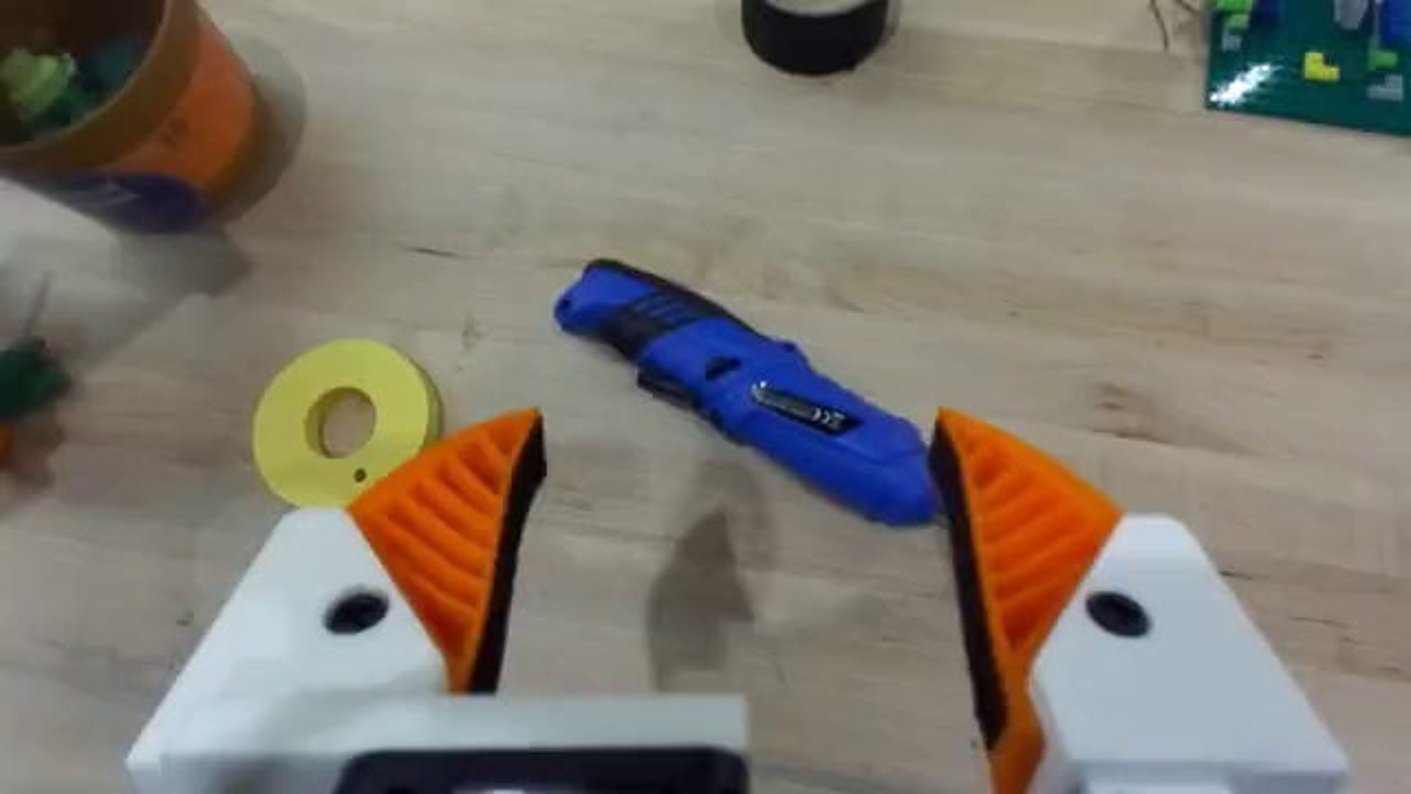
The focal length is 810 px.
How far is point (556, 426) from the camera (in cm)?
41.0
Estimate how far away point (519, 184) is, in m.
0.454
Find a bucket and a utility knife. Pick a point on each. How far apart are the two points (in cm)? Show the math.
Bucket: pixel (133, 111), depth ≈ 37.4 cm
Utility knife: pixel (739, 393), depth ≈ 36.8 cm
Gap in the image plane ≈ 31.0 cm
Depth gap = 37.4 − 36.8 = 0.6 cm
Total distance = √(gap in the image plane² + depth gap²) = √(31.0² + 0.6²) = 31.0 cm
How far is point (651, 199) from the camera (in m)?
0.446
